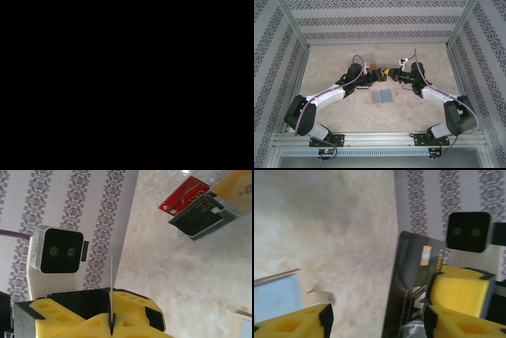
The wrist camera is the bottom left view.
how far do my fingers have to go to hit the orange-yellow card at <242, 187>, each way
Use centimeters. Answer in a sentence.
The TCP reaches the orange-yellow card at <242, 187> after a tool-frame translation of 16.6 cm right, 4.2 cm up and 18.1 cm forward.
